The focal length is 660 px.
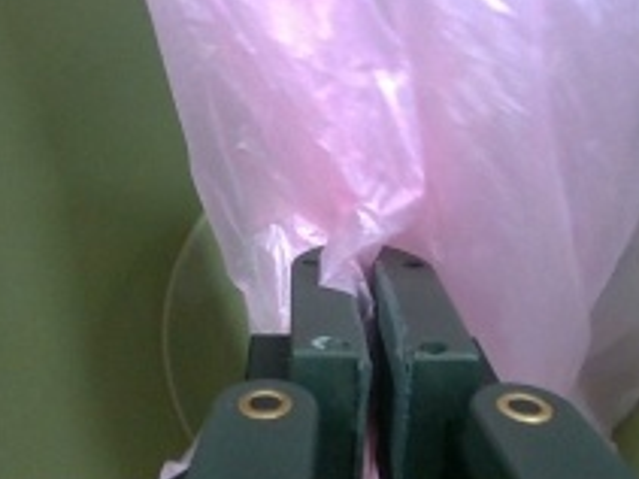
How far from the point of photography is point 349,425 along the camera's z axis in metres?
0.079

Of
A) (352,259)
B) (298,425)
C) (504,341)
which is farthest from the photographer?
(504,341)

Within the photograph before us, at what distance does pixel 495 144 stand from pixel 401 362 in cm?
4.6

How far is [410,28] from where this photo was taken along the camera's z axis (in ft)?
0.347

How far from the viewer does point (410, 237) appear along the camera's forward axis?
108 mm

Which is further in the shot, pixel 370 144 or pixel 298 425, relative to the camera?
pixel 370 144

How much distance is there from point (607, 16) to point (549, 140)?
0.027 meters

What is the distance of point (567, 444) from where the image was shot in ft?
0.214

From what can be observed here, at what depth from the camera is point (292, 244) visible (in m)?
0.116

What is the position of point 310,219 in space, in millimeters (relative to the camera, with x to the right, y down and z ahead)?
(-2, -3, 113)

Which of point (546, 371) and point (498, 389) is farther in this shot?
point (546, 371)

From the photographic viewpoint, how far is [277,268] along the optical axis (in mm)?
119

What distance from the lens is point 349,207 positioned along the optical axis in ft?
0.352

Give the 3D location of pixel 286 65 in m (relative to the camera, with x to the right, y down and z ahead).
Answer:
(-0.005, -0.028, 0.106)

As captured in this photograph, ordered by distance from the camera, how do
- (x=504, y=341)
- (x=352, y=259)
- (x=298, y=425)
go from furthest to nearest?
(x=504, y=341), (x=352, y=259), (x=298, y=425)

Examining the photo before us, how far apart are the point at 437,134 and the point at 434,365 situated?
0.044 meters

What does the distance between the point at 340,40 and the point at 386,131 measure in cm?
1.6

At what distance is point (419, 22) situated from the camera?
0.345 ft

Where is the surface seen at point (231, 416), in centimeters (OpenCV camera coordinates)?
(-0.9, 1.8, 6.8)

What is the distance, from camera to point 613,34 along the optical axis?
0.396ft

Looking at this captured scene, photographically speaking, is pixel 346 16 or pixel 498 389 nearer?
pixel 498 389
